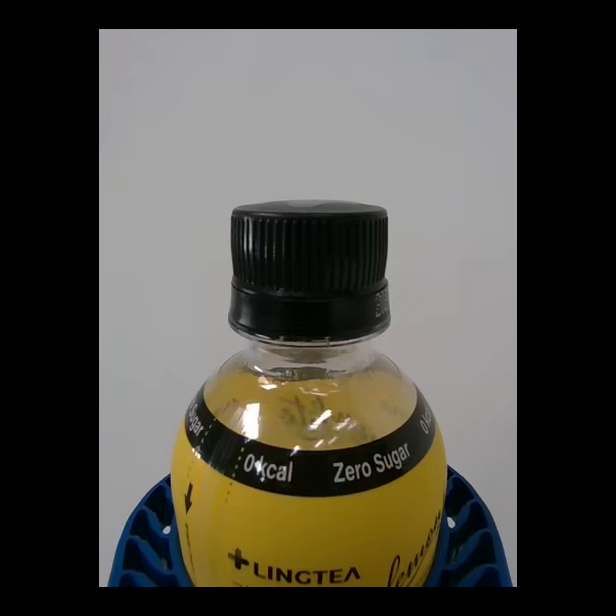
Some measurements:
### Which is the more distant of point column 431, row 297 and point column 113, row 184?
Point column 113, row 184 is further.

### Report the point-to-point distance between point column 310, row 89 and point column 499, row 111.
That's roughly 6.3 inches.

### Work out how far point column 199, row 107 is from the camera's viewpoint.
Depth: 14.9 inches.

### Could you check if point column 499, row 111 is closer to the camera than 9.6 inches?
No.

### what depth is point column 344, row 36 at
Depth: 14.1 inches.

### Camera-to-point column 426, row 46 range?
Somewhere near 13.5 inches.

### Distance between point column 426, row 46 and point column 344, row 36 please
approx 2.8 inches

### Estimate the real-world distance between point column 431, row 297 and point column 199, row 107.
Estimated: 10.7 inches.

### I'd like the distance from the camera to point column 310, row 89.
It's about 14.2 inches away.

